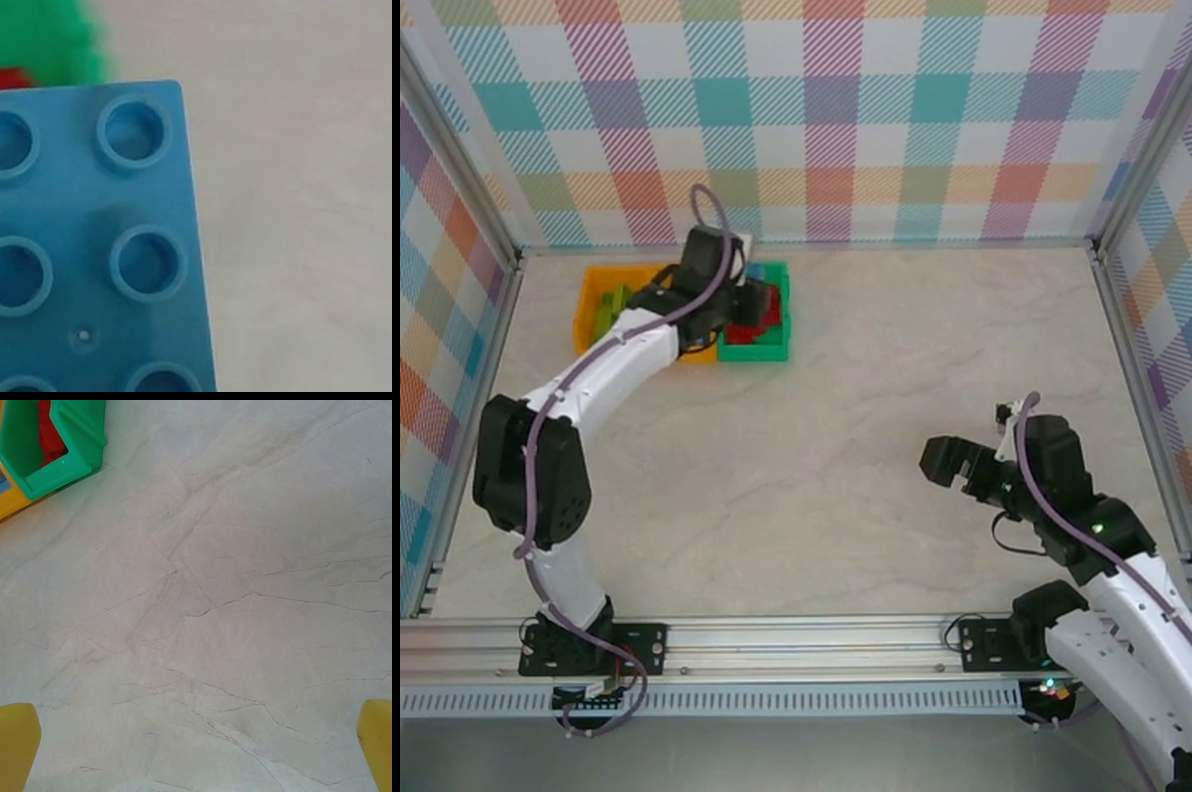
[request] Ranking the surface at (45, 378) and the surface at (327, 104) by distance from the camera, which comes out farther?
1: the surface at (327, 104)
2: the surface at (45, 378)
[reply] 1
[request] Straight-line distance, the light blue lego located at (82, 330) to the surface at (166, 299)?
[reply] 1.1cm
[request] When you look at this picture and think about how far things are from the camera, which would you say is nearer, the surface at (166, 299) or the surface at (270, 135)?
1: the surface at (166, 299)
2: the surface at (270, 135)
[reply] 1
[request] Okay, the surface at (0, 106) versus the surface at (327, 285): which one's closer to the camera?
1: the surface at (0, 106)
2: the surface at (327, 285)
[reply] 1
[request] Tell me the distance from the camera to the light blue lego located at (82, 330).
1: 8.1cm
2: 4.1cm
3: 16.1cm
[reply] 1
